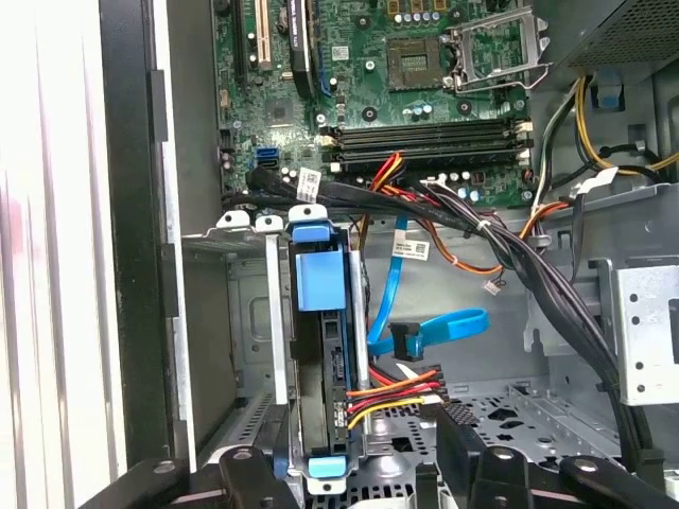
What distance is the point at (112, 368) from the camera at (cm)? About 35 cm.
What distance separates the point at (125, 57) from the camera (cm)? Roughly 18 cm.
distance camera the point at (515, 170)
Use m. 0.33 m from the camera.
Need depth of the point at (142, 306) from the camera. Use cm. The camera is 17 cm from the point at (142, 306).
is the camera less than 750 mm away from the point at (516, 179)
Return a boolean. true
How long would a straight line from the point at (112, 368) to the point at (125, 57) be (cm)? I'd say 27 cm.
